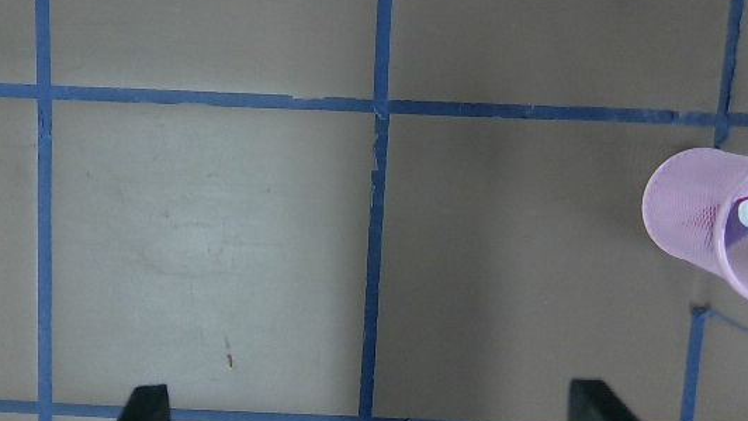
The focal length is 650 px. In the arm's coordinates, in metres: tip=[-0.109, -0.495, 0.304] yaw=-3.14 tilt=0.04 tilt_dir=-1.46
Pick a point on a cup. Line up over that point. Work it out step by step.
Cup: pixel (692, 214)
Going straight down, the gripper lands at: (337, 207)
Error right in the picture ≈ 0.219 m
Error up in the picture ≈ 0.003 m
Picture right, in the arm's axes = (cos(yaw), sin(yaw)) = (cos(-3.14), sin(-3.14)) = (-1.000, -0.002)
Picture up, in the arm's axes = (-sin(yaw), cos(yaw)) = (0.002, -1.000)
Move = error right × picture right + error up × picture up = 0.219 × (-1.000, -0.002) + 0.003 × (0.002, -1.000) = (-0.219, -0.003) m
Target = tip + move = (-0.109, -0.495) + (-0.219, -0.003) = (-0.328, -0.498) m
Length of the move = √((-0.219)² + (-0.003)²) = 0.219 m
Lined up to begin with (within 0.02 m)? 0.219 ≥ 0.02, so no
